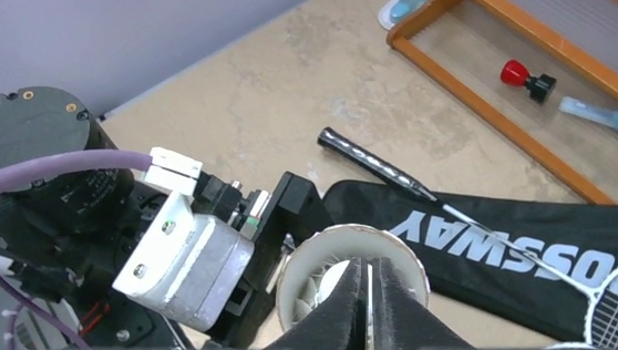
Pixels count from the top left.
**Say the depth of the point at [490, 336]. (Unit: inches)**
21.5 inches

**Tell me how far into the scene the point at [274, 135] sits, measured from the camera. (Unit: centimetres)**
73.7 centimetres

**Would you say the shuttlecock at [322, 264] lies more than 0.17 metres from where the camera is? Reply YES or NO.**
YES

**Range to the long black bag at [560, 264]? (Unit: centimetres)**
56.4 centimetres

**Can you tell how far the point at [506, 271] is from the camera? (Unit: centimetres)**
57.7 centimetres

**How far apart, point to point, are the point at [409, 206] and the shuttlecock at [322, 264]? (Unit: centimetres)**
44.1 centimetres

